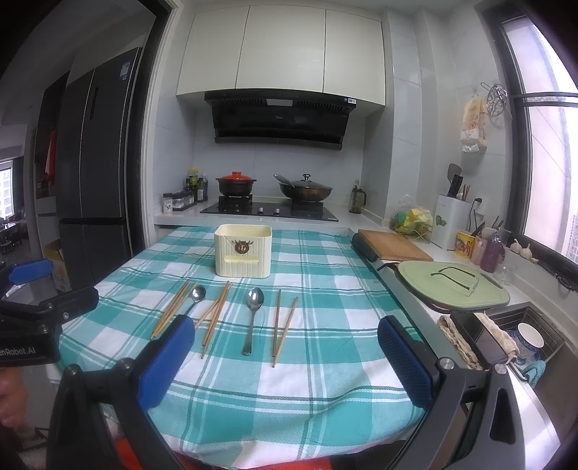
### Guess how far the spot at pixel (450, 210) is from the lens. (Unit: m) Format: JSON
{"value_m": 0.790}

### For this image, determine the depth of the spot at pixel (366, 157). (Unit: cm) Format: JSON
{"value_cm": 139.3}

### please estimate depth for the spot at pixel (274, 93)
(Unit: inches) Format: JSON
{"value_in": 39.8}

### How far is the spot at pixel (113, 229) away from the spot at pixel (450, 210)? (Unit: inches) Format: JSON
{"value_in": 68.8}

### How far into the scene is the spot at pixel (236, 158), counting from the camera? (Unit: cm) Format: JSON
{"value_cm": 148.4}

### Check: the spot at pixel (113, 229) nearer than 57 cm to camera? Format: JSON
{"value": false}

